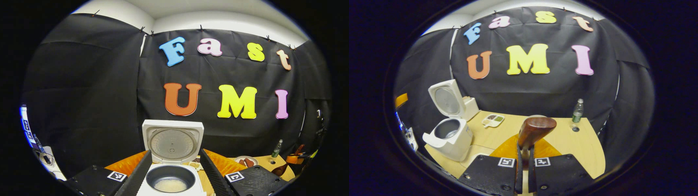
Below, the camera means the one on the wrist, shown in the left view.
### The dark pot at pixel [171, 183]: more than 200 mm from the lens or not?
yes

### What's the camera depth reading for the spot at pixel [262, 61]? Answer in a sentence.
Measured from the camera, the spot at pixel [262, 61] is 604 mm away.

### What's the depth of the spot at pixel [213, 64] in this frame? Answer in a sentence.
The estimated depth of the spot at pixel [213, 64] from the camera is 765 mm.

### Which would the camera see as farther away: the spot at pixel [166, 85] or the spot at pixel [124, 164]? Answer in a sentence.
Checking the spot at pixel [166, 85] against the spot at pixel [124, 164], the farther from the camera turns out to be the spot at pixel [166, 85].

